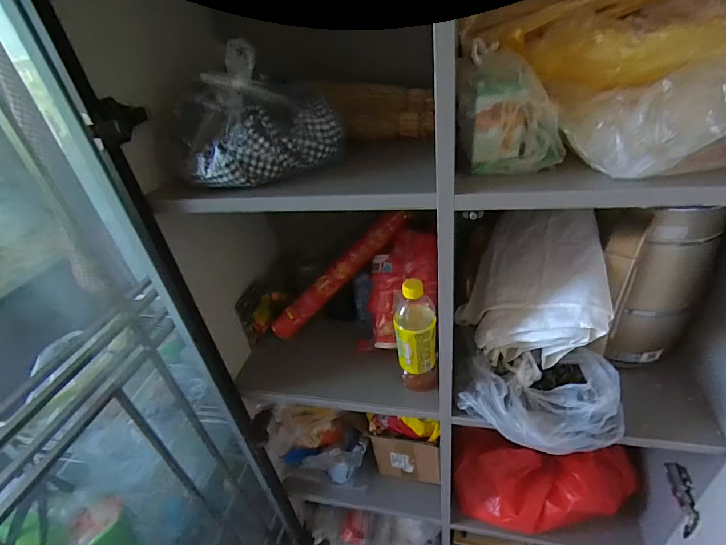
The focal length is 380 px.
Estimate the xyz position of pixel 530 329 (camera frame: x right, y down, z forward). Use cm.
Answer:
(22.9, 7.9, 52.6)

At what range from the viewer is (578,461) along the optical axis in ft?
2.506

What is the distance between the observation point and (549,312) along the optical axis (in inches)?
20.09

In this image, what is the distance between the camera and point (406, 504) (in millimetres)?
1068

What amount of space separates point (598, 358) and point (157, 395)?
1.193m

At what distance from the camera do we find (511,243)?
2.005 feet

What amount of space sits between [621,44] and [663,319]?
1.569 ft

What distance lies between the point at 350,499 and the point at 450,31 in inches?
41.61

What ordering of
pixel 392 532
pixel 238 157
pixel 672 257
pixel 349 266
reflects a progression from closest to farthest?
1. pixel 238 157
2. pixel 672 257
3. pixel 349 266
4. pixel 392 532

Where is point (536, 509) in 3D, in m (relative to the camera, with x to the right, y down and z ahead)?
(0.351, 0.479, 0.776)

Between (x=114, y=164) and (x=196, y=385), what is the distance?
88.8 cm

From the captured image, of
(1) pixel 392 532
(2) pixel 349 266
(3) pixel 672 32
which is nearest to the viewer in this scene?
(3) pixel 672 32

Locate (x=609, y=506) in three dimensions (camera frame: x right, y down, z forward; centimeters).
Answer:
(48.7, 46.2, 75.8)

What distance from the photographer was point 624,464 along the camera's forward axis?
0.797 metres

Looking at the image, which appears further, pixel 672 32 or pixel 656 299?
pixel 656 299

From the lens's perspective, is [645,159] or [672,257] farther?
[672,257]

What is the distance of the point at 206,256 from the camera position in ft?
2.462

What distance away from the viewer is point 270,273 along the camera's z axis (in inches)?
35.12

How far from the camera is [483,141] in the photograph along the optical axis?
1.364 ft

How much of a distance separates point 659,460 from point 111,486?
129.0cm

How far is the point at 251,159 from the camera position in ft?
1.549

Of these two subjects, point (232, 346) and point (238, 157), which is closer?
point (238, 157)

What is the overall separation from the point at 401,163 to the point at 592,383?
43.6 cm
